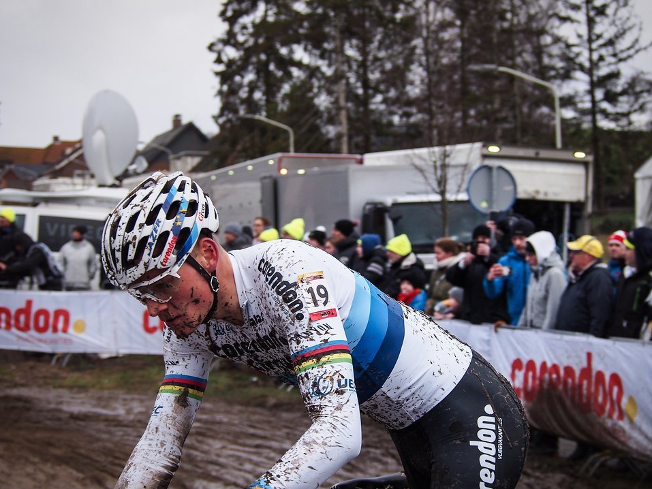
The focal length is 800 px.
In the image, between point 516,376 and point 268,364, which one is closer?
point 268,364

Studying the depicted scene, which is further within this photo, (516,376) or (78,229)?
(78,229)

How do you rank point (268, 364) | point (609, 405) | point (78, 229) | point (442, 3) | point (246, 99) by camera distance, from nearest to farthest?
point (268, 364), point (609, 405), point (78, 229), point (442, 3), point (246, 99)

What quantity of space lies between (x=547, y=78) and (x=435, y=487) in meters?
36.1

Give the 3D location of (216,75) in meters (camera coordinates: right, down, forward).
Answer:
(-5.55, -8.58, 40.74)

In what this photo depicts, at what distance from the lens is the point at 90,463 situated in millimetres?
7355

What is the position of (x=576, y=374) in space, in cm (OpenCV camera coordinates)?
(242, 126, 769)

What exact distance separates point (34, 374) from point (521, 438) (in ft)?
36.1

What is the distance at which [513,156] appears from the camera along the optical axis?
16518mm

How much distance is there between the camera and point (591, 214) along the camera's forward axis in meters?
17.8

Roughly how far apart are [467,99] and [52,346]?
25.9 m

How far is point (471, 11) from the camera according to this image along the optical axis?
35.1 m

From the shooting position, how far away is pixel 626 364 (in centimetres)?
707

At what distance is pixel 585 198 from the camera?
17.6 metres

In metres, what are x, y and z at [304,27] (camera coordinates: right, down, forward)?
(-0.93, -9.57, 35.28)

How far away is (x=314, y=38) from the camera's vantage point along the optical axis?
3502 cm

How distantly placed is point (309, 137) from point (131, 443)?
31.8 m

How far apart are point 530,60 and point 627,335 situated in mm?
31179

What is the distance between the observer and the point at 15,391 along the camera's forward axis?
11.2 metres

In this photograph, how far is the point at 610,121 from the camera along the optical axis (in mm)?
37344

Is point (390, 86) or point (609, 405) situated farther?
point (390, 86)

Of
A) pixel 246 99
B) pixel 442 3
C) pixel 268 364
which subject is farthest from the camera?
pixel 246 99

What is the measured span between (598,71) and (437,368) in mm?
36662
